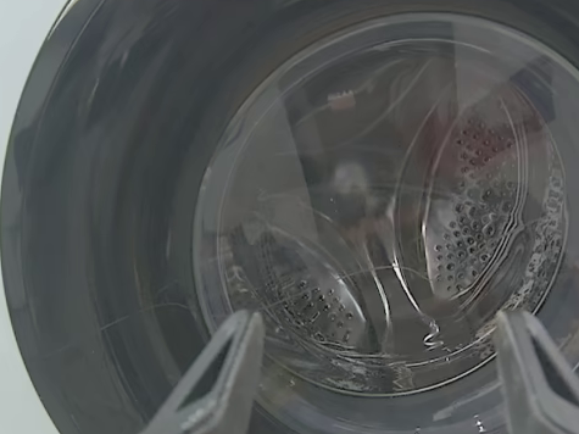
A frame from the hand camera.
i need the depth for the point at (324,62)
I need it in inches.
Approximately 13.6 inches.

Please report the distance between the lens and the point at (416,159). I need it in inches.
Approximately 15.5 inches.

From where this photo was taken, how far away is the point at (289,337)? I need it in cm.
Approximately 40.8 centimetres.

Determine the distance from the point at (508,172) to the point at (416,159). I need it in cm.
Approximately 6.7 centimetres.

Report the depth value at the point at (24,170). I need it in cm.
Approximately 32.2 centimetres.

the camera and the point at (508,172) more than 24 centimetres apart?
Yes.

